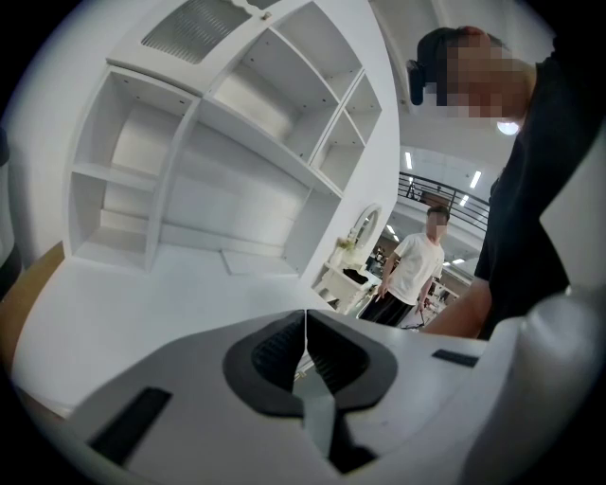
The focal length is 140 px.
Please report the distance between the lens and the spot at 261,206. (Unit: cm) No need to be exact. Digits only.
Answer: 71
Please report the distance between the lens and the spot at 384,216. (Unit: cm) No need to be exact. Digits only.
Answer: 203
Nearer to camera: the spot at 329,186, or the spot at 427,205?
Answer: spot at 329,186
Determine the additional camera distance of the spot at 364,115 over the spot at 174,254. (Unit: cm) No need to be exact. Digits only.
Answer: 22
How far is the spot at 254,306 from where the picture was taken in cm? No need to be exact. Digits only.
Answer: 44
